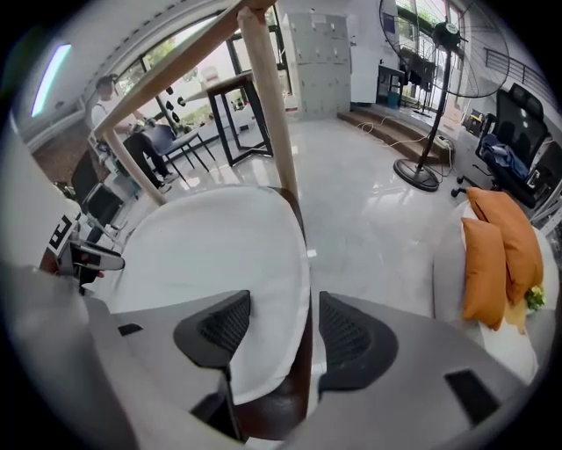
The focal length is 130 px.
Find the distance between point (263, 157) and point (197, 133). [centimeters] roughly 104.5 cm
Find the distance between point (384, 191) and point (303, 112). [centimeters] roughly 243.2 cm
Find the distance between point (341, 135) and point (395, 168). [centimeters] roughly 98.6 cm
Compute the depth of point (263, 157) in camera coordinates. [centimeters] roughly 146.1 cm
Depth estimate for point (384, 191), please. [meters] roughly 0.875 m
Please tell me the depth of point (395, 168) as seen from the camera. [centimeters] roughly 99.5 cm
